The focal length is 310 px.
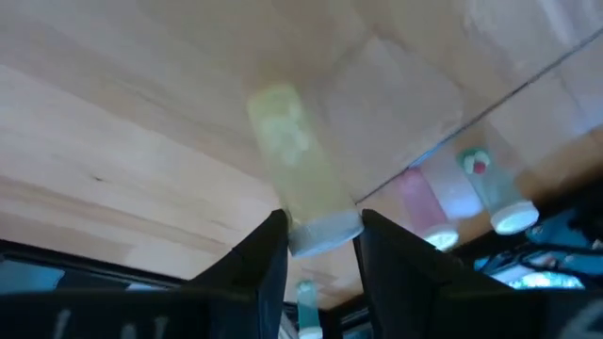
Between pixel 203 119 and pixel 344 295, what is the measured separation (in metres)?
0.34

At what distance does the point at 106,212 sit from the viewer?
0.25 meters

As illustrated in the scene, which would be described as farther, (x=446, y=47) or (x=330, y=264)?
(x=330, y=264)

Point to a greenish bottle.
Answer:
(301,169)

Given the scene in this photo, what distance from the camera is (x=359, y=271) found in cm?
38.3

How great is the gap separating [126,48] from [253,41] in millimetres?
65

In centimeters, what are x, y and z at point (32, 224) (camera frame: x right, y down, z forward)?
(-22.8, 4.6, 25.9)

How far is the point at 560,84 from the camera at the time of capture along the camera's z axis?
0.19m

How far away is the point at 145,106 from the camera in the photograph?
183mm

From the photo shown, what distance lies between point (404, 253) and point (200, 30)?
141 millimetres

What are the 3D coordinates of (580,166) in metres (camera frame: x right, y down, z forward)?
(0.241, -0.003, 0.261)

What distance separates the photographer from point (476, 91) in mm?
143

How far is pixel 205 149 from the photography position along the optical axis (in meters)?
0.21

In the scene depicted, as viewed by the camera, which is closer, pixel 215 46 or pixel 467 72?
pixel 467 72

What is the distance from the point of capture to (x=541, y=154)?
0.799 feet

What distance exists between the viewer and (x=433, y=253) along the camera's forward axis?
7.1 centimetres

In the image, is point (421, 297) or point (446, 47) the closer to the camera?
point (421, 297)
